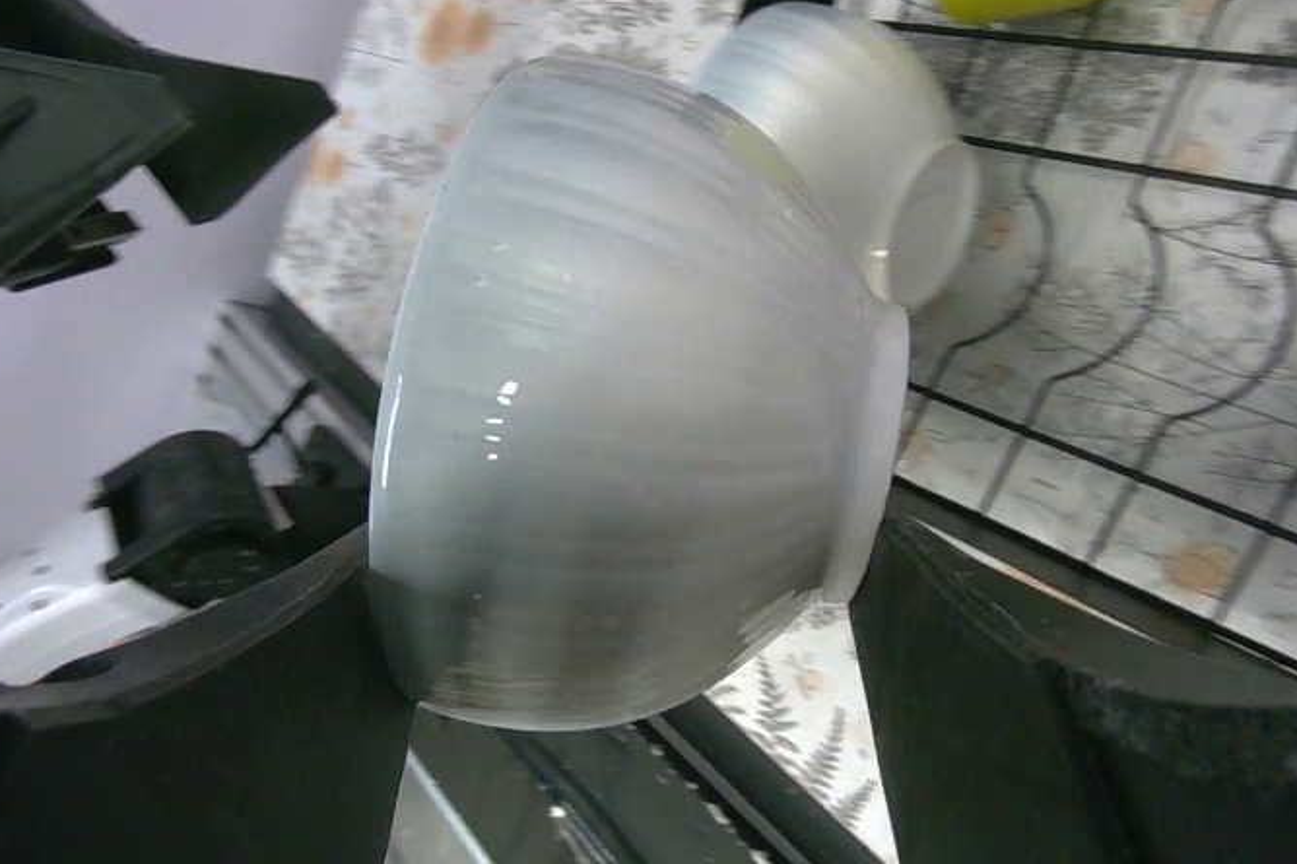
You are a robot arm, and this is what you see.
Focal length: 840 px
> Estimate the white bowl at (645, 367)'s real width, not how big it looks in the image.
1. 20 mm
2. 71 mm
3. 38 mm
2
